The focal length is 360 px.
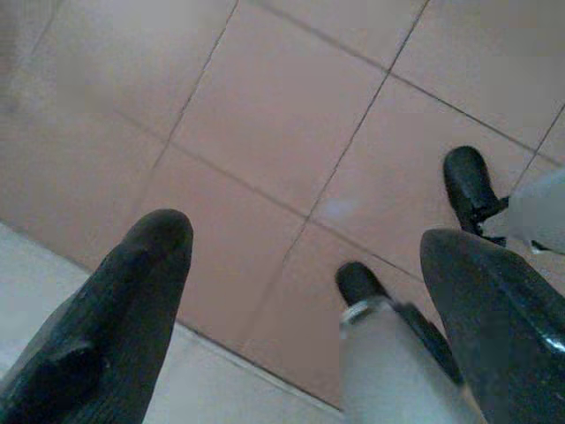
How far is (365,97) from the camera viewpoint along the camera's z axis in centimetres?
62.1

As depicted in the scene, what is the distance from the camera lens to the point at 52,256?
2.240 feet

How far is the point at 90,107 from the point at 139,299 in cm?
71.2

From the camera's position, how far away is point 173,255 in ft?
0.272

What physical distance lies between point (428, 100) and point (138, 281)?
644 millimetres

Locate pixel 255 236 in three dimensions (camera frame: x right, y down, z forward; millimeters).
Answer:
(-54, 45, 651)

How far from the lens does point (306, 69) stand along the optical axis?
625 mm

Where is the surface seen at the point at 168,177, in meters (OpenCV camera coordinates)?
(-0.217, -0.062, 0.660)

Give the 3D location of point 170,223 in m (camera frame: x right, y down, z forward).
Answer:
(-0.029, 0.003, 0.090)

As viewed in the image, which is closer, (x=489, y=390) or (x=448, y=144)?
(x=489, y=390)

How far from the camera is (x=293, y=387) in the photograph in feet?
2.189

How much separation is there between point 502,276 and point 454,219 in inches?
24.10

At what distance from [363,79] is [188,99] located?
0.312 meters

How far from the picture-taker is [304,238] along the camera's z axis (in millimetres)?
647

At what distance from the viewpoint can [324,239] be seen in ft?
2.114

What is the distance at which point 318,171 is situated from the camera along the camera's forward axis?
0.635 metres

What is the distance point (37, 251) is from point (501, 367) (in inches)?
30.82

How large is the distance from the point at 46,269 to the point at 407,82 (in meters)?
0.721

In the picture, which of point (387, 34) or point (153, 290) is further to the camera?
point (387, 34)

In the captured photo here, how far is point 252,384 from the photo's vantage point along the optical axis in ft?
2.236

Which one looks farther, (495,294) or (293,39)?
(293,39)
